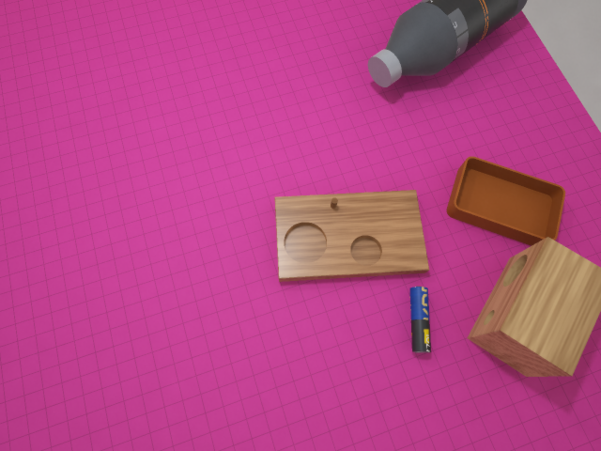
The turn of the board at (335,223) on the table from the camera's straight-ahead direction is 83°.
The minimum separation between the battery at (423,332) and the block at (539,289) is 0.032 m.
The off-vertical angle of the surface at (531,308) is 90°.
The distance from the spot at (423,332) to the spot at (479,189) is 0.143 m.
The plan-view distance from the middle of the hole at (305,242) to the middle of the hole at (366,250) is 0.050 m.
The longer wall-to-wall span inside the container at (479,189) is 0.084 m.
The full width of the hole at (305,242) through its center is 0.036 m.
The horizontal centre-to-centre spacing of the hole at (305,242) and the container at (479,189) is 0.177 m.
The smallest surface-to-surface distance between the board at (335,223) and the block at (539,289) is 0.053 m.
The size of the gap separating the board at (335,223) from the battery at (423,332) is 0.012 m.
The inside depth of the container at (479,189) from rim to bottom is 0.017 m.
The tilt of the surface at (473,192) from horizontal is 0°.
